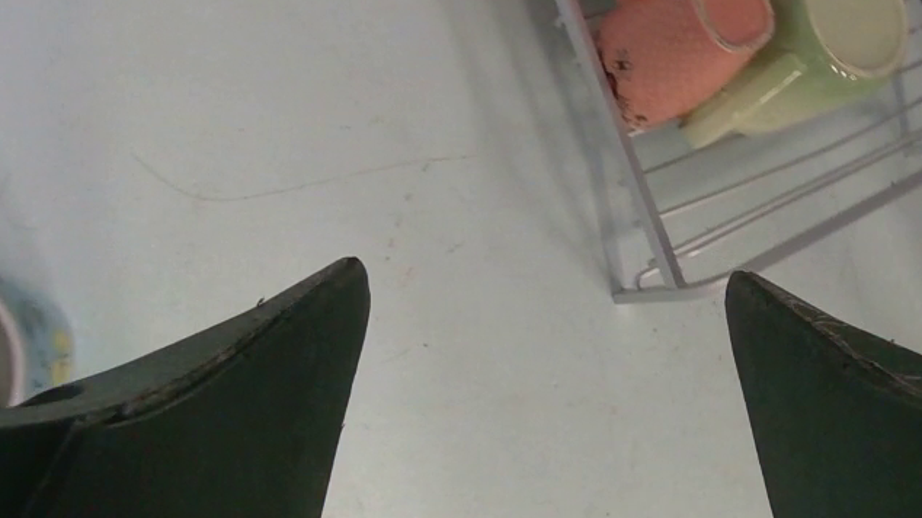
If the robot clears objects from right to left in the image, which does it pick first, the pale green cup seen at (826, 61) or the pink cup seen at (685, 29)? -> the pale green cup
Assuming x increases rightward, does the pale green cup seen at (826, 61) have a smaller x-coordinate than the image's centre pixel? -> no
